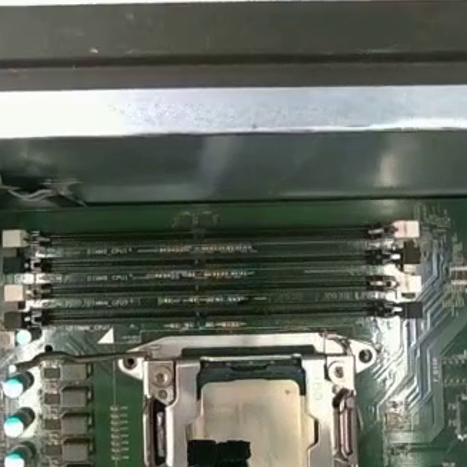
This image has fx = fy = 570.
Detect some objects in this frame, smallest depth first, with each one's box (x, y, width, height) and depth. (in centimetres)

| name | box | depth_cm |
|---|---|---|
| cylindrical capacitor | [3, 407, 33, 31] | 21.6 |
| cylindrical capacitor | [1, 371, 35, 29] | 21.6 |

